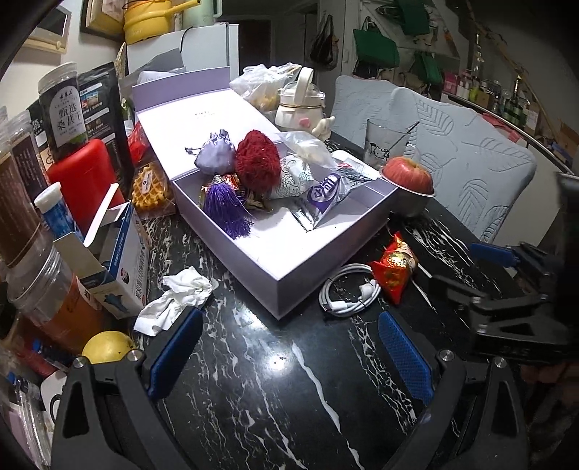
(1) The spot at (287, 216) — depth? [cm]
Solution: That's 30.0 cm.
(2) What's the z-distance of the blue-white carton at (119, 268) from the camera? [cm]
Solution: The camera is 16.0 cm from the blue-white carton at (119, 268).
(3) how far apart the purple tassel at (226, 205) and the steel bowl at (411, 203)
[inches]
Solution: Roughly 9.9 in.
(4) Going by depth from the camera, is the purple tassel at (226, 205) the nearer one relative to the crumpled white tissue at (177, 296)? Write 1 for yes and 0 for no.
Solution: 0
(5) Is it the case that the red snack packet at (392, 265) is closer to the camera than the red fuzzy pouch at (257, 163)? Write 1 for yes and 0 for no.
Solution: 1
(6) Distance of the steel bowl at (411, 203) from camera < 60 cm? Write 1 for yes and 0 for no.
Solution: 1
